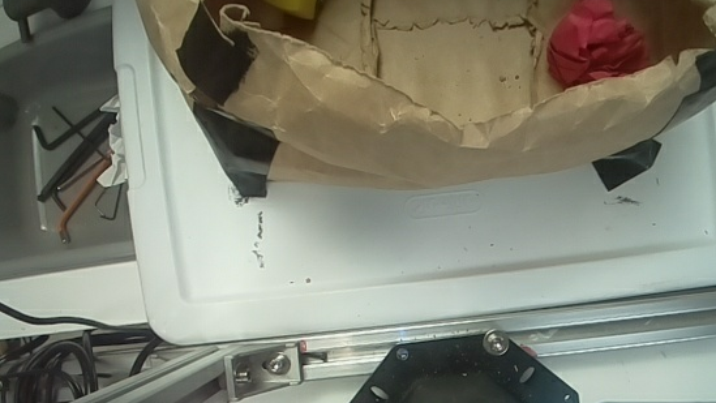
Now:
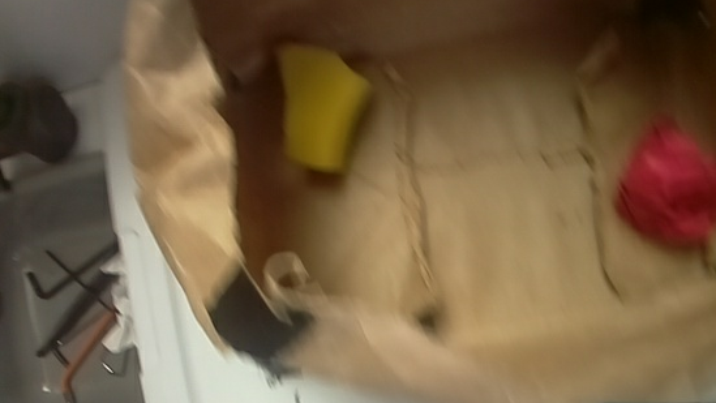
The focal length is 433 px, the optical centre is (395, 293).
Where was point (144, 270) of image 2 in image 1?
[137, 102]
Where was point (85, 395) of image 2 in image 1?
[78, 234]
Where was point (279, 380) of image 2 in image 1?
[245, 199]
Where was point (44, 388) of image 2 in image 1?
[43, 226]
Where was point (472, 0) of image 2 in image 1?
out of view
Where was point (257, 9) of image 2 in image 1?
out of view
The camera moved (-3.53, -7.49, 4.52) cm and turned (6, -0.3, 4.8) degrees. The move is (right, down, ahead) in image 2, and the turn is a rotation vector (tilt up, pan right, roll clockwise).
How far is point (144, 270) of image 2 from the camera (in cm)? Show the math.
In image 1: (137, 102)
Lens distortion: too large to triangulate
Estimated depth ~ 26.0 cm
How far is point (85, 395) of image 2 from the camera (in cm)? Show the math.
In image 1: (78, 234)
Lens distortion: too large to triangulate
Estimated depth ~ 34.8 cm
